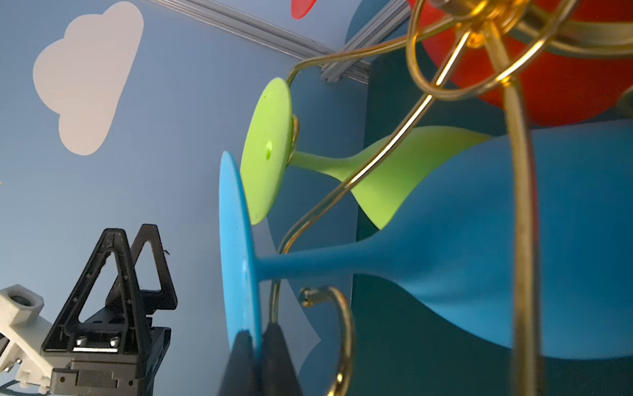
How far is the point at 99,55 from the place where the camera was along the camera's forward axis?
1.934ft

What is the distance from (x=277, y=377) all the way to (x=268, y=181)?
0.110 metres

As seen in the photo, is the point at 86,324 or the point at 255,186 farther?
the point at 86,324

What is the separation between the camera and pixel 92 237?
1.855ft

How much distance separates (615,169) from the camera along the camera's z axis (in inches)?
4.68

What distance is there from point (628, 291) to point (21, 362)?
357mm

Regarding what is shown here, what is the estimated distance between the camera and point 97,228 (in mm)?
570

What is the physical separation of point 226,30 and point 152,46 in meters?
0.164

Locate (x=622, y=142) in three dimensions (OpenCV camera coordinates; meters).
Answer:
(0.090, -0.017, 0.125)

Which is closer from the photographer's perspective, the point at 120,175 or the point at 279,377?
the point at 279,377

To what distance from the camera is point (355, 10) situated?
0.679 meters

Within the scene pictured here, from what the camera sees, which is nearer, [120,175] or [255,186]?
[255,186]

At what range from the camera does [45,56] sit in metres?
0.545

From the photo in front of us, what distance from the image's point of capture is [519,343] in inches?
3.54

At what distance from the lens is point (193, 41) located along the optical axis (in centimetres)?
68.1

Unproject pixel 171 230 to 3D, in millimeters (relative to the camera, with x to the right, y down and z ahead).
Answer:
(-268, 55, 629)

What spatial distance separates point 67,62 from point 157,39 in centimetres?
17.6
